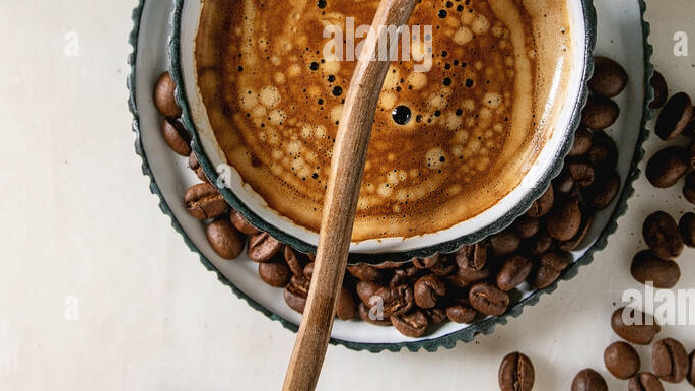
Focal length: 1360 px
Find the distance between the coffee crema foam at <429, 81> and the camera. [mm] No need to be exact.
302 mm.
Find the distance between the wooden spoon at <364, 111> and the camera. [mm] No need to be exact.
266 mm.
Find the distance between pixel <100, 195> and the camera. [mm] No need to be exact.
355 mm.
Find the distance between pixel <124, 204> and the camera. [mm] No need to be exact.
355 mm.
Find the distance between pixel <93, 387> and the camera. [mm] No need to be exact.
359 mm.
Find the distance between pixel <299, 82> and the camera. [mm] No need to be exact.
306 mm.
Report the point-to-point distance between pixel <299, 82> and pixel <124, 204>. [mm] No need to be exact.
76 mm.
